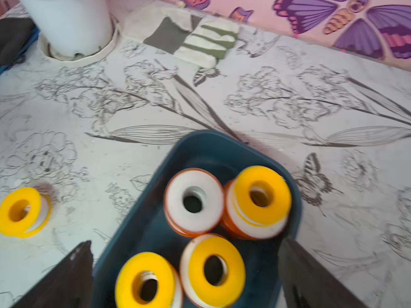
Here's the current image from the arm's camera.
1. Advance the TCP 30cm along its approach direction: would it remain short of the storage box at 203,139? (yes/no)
no
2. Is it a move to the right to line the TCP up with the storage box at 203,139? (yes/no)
yes
